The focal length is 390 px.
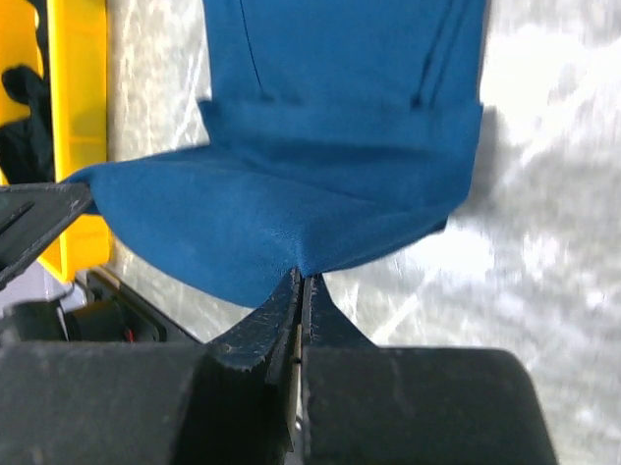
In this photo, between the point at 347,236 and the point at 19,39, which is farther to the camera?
the point at 19,39

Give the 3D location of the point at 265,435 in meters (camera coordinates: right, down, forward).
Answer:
(-0.007, 0.033, 0.063)

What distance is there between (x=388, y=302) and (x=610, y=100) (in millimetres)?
170

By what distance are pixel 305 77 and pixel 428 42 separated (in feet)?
0.290

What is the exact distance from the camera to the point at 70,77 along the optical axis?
433 millimetres

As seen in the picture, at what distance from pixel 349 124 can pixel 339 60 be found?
4.4cm

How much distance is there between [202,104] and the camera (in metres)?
0.339

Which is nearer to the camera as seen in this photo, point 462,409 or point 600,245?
point 462,409

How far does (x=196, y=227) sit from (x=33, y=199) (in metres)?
0.137

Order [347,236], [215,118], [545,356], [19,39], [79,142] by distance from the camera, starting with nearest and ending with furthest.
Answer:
[347,236] → [545,356] → [215,118] → [79,142] → [19,39]

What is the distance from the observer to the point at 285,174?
0.950ft

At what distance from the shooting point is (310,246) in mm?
145

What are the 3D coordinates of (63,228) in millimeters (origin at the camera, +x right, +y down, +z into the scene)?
(-166, -3, 261)

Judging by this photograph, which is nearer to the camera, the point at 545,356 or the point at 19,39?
the point at 545,356

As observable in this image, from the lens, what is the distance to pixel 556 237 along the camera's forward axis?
201 mm

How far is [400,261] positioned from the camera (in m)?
0.261

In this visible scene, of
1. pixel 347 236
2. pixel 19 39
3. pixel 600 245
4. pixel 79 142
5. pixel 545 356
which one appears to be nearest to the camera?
pixel 347 236

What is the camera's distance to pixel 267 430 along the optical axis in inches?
2.44

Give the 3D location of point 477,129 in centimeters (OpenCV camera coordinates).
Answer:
(9.3, -5.8, 21.2)

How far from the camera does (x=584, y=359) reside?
0.201 metres

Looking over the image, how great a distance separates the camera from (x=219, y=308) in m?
0.400

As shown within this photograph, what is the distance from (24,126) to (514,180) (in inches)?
25.97

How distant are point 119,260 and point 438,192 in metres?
0.457
